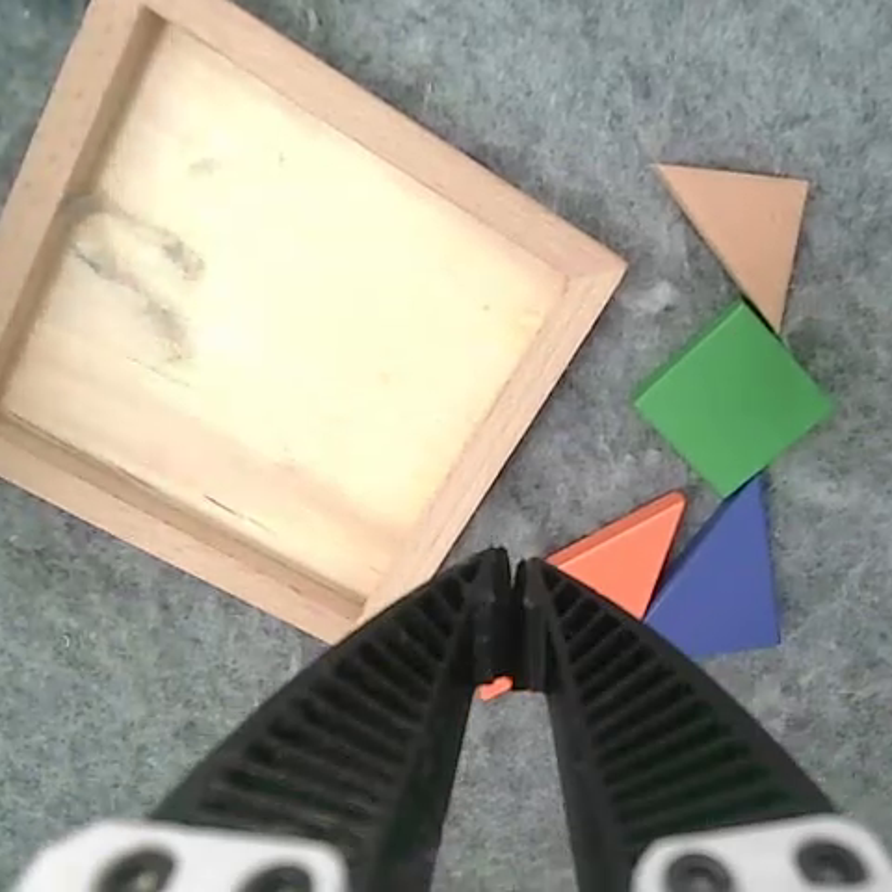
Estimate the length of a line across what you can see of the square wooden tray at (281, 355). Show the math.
True size ~ 12.7 cm
Edge pixels: (16, 179), (493, 479)
Size in pixels = sqrt((493 - 16)**2 + (479 - 179)**2) = 563 px
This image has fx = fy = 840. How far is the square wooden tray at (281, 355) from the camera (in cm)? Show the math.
Depth = focal length * true size / size in pixels = 840 * 12.7 / 563 = 18.9 cm
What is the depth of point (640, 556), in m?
0.222
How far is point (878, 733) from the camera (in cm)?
25.1
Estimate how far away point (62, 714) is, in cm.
23.8
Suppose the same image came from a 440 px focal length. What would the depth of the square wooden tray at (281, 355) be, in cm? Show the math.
Depth = focal length * true size / size in pixels = 440 * 12.7 / 563 = 9.9 cm
